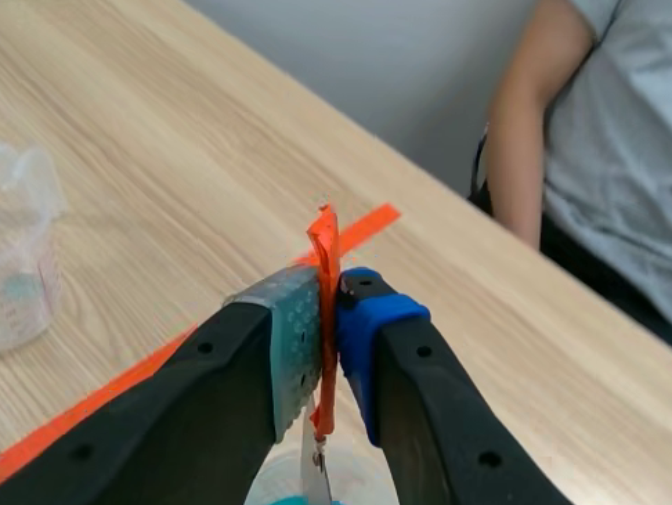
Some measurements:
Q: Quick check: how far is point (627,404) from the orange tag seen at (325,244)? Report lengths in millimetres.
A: 357
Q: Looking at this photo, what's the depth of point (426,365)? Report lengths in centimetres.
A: 8.4
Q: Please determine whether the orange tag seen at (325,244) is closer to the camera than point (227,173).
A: yes
